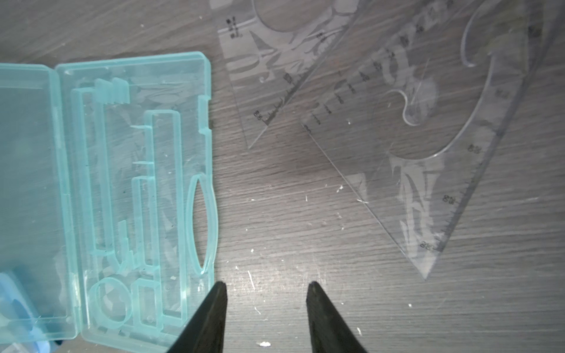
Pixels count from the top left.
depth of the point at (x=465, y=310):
14 cm.
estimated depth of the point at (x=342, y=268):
15 cm.
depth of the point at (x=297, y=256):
16 cm.
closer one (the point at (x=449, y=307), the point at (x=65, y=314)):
The point at (x=449, y=307).
